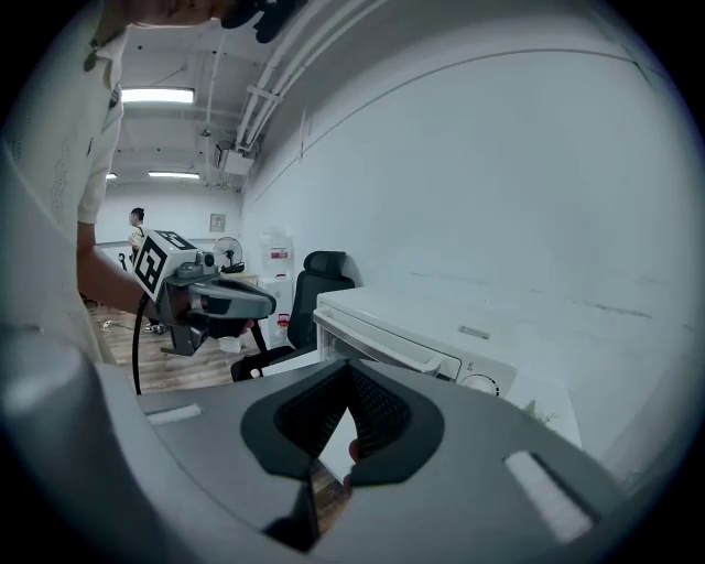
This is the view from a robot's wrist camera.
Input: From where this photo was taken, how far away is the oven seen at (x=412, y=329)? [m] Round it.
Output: about 0.24 meters
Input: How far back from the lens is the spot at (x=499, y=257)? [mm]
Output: about 460 millimeters
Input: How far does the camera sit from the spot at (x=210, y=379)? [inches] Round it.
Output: about 44 inches
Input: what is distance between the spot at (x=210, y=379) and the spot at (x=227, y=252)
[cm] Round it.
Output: about 326 centimeters
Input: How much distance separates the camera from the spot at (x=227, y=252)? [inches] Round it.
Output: about 136 inches
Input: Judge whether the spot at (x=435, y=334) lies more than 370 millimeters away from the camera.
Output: no
